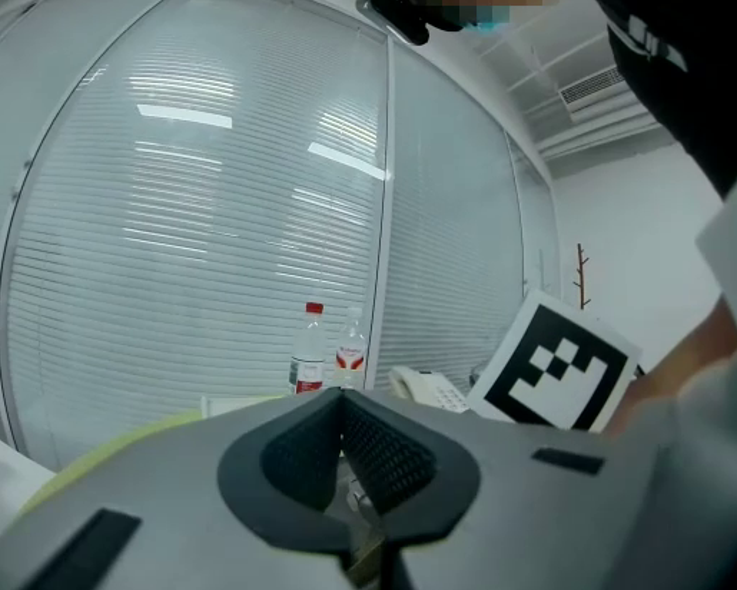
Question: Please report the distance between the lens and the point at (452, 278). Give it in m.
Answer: 0.887 m

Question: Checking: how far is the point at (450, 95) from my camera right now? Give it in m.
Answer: 0.975 m

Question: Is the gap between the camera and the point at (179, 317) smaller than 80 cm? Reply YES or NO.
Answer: YES

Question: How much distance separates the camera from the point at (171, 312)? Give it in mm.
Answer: 378 mm

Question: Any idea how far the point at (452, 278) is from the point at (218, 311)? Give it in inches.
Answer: 33.3 in

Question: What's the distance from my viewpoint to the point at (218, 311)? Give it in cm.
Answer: 43.9 cm

